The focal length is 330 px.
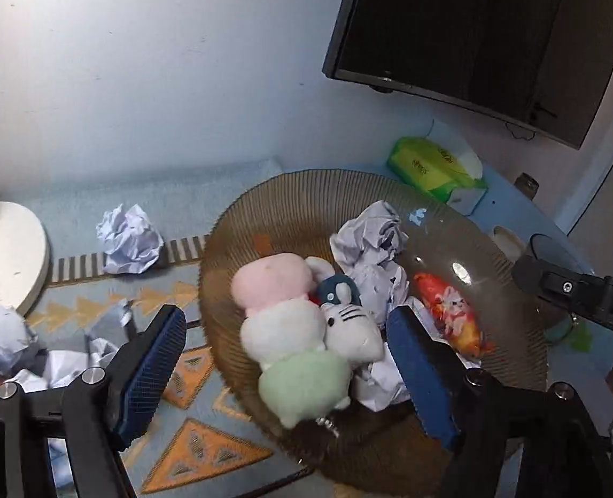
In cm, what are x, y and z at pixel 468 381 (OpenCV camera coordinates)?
(4.3, 3.6, 7.4)

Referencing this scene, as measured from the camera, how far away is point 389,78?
25.2 cm

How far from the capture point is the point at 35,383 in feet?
0.39

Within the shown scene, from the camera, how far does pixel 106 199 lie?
286 mm

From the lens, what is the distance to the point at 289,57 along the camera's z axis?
1.002ft

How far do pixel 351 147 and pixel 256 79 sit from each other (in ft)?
0.60

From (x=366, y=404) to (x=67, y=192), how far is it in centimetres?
33.6

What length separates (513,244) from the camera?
41.1 cm

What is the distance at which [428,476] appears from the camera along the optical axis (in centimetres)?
14.4

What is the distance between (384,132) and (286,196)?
0.26m

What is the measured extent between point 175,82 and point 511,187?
1.554 feet

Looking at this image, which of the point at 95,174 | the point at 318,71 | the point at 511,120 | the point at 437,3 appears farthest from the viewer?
the point at 511,120

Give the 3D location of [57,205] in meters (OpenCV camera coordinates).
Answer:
(-0.248, -0.038, 0.258)

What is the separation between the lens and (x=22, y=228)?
209mm

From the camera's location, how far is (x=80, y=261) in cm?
23.1

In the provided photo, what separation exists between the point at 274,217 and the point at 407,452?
20.9 cm

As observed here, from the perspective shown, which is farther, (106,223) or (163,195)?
(163,195)

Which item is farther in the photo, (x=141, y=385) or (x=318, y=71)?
(x=318, y=71)

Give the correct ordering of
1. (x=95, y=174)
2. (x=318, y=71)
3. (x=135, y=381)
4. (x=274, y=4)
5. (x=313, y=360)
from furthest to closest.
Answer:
(x=318, y=71) → (x=95, y=174) → (x=274, y=4) → (x=313, y=360) → (x=135, y=381)

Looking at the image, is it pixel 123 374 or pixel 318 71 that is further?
pixel 318 71

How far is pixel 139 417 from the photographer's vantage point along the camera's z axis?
0.07 metres

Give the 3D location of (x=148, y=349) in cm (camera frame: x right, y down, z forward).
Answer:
(-4.4, 2.9, 8.2)

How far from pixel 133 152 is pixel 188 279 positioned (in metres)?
0.16
